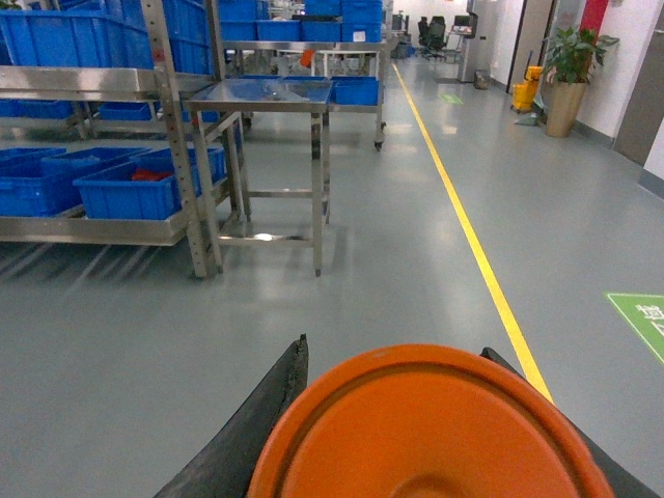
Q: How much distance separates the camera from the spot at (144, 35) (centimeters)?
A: 154.7 centimeters.
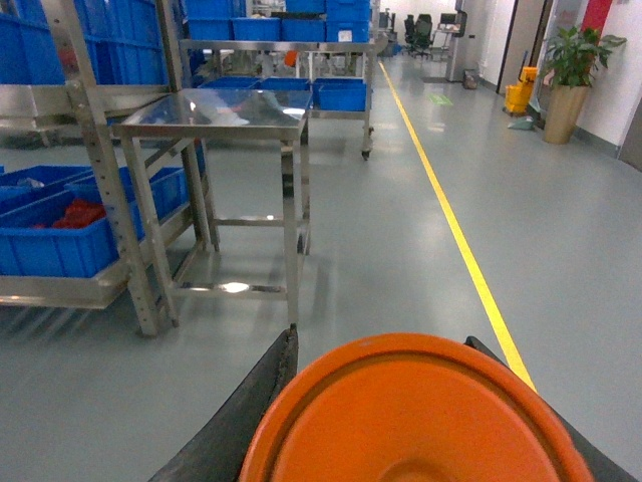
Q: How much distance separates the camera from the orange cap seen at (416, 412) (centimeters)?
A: 6.7 centimeters.
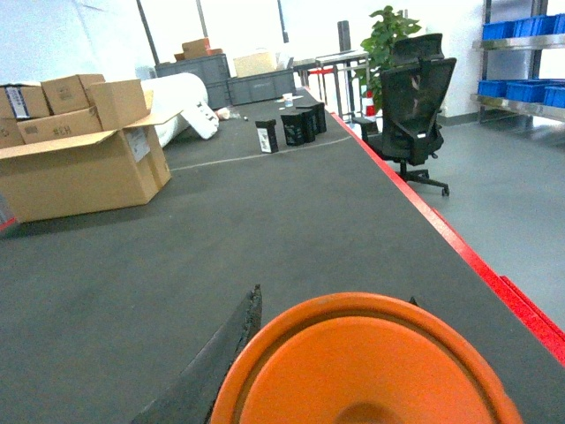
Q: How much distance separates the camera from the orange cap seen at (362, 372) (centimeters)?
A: 7.2 centimeters.
